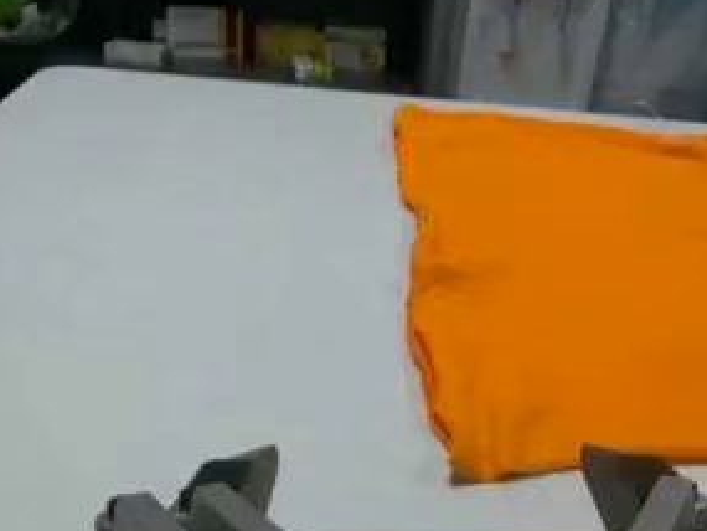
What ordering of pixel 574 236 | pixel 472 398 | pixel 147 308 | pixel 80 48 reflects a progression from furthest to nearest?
pixel 80 48, pixel 574 236, pixel 147 308, pixel 472 398

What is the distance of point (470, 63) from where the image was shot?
1.74m

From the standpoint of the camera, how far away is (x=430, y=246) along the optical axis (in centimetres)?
50.4

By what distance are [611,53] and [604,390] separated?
6.088 ft

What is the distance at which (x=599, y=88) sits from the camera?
2.05m

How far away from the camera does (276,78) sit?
187.4cm

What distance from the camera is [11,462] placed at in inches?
13.19

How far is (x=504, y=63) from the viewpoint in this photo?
1.75 metres

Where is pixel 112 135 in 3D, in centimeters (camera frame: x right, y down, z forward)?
(-18.3, -10.0, 63.7)

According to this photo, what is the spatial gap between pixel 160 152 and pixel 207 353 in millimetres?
254

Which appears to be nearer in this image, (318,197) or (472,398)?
(472,398)

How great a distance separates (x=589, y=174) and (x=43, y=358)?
1.402 ft

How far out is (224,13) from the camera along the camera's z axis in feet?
6.42

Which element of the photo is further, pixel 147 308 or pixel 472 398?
pixel 147 308

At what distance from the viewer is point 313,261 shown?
492 mm

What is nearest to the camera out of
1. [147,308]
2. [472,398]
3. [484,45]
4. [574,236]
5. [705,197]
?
[472,398]

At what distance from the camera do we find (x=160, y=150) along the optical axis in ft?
2.03

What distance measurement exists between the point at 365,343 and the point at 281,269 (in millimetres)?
86

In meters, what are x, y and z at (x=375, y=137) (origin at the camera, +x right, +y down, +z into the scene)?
(0.019, -0.105, 0.672)

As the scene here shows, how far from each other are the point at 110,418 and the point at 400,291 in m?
0.18

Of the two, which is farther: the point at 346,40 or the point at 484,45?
the point at 346,40

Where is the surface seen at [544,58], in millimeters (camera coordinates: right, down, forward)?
(416, -449, 1750)

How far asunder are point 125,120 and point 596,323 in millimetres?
417
